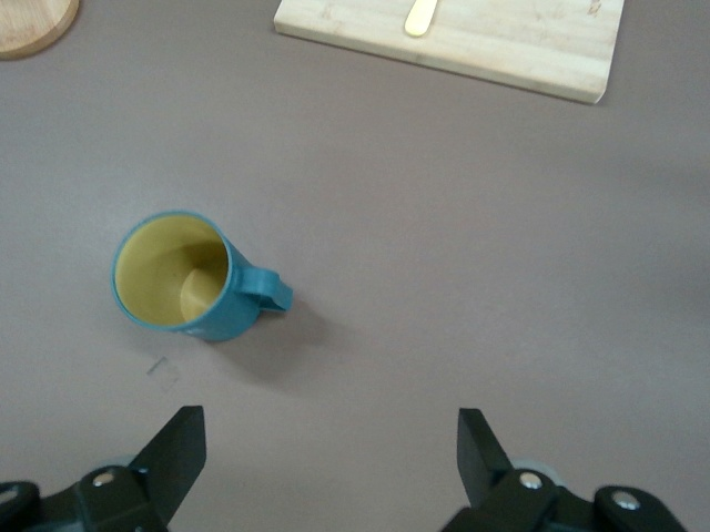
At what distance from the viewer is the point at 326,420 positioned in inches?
13.56

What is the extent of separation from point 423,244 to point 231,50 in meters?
0.289

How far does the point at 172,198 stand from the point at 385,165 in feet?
0.666

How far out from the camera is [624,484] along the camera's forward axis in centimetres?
32.1

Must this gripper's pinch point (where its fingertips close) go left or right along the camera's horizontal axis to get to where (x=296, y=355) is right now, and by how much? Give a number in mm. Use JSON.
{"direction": "left", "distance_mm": 41}

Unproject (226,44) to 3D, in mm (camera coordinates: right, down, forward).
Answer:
(-138, -238, 449)

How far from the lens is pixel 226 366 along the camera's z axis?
1.183 ft

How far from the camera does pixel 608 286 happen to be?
14.24 inches

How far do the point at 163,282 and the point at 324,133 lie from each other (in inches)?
7.92

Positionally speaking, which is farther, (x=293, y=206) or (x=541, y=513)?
(x=293, y=206)

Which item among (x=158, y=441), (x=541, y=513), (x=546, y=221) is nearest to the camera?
(x=541, y=513)

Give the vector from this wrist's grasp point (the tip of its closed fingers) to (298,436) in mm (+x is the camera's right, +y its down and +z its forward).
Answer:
(-37, 70, 178)

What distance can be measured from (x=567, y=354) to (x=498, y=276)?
8.3cm

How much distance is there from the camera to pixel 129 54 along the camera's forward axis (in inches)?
17.81

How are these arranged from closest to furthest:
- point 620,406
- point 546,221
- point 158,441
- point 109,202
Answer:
point 158,441 → point 620,406 → point 546,221 → point 109,202

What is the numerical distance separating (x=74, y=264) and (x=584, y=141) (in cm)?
48.5

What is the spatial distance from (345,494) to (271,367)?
0.115m

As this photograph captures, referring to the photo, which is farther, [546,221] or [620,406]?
[546,221]

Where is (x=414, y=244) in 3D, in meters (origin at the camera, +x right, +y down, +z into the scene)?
(0.049, -0.023, 0.381)

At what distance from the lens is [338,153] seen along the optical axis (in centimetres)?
40.8

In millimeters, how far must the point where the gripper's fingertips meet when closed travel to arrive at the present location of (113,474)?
77

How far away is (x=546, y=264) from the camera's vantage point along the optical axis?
0.370m

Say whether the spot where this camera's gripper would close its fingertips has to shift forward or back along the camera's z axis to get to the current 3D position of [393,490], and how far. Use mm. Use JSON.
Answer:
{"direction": "forward", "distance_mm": 164}

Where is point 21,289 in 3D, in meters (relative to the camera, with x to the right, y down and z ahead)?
(-0.307, 0.017, 0.388)

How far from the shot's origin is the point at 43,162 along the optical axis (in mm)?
422

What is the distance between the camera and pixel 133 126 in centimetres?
42.8

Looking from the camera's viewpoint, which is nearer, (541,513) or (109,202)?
(541,513)
